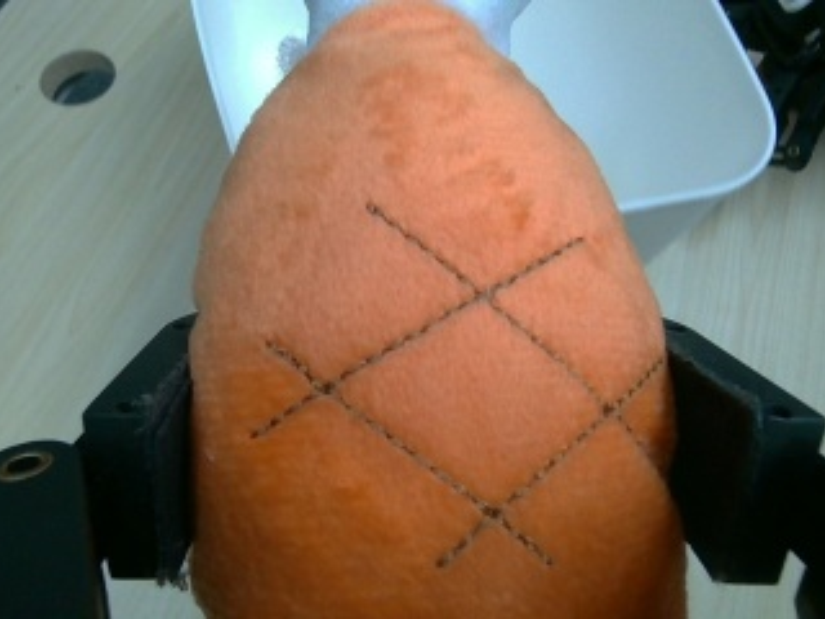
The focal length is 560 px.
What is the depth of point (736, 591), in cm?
26.6
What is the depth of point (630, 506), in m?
0.07
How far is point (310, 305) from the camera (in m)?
0.07
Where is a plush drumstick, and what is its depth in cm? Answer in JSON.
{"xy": [434, 424], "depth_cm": 6.4}
